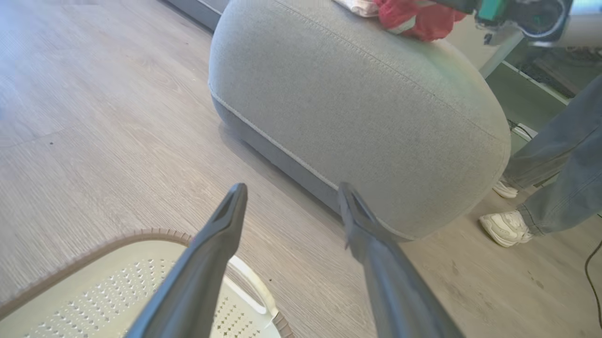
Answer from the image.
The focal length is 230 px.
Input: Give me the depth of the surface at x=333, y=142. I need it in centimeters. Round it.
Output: 40
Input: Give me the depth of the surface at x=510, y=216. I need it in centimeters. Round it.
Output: 76
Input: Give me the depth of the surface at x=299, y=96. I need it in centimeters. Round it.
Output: 39
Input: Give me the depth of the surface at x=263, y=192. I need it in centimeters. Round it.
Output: 51
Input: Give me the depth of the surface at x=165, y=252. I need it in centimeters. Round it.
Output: 24
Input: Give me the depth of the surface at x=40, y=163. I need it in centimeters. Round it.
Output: 37
